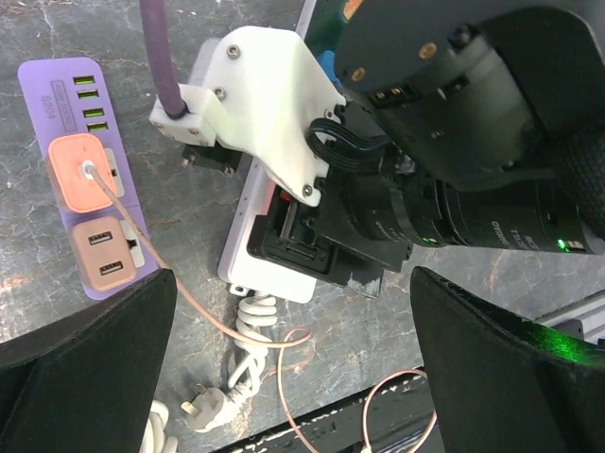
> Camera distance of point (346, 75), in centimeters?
11.2
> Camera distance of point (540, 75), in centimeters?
9.5
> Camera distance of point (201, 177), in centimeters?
33.2
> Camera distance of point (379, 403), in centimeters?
41.3
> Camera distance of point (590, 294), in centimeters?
61.7
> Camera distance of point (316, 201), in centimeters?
19.9
